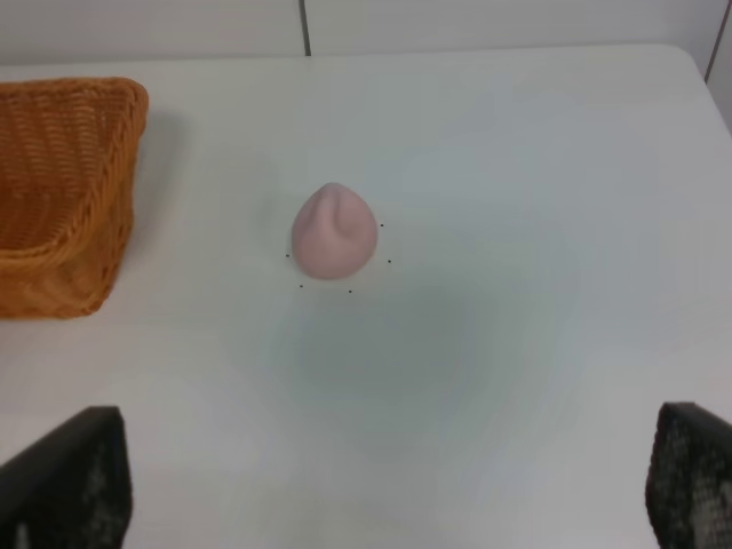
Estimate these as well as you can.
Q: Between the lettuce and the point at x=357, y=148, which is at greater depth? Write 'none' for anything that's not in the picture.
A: none
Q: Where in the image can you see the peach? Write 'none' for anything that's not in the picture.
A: x=333, y=231
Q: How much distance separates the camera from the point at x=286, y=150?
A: 23.3 in.
